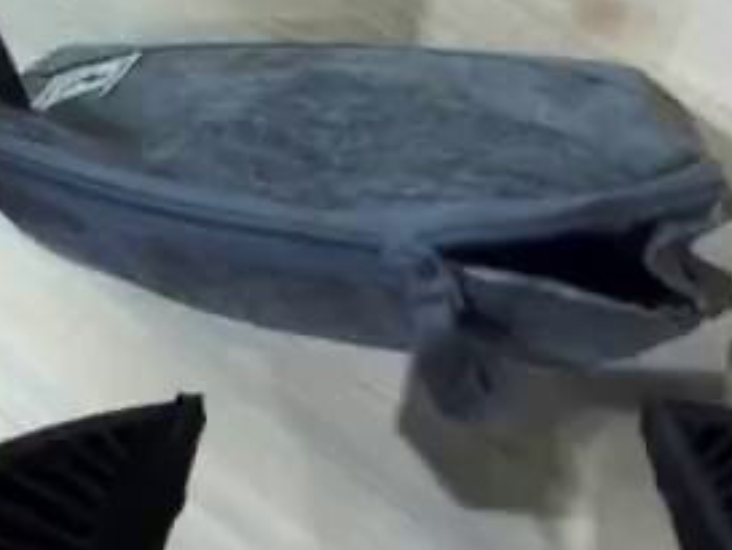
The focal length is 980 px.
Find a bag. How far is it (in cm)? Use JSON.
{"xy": [438, 202], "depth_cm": 20.9}
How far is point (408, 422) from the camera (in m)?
0.319
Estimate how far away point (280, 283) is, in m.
0.232
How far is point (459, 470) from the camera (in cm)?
31.4
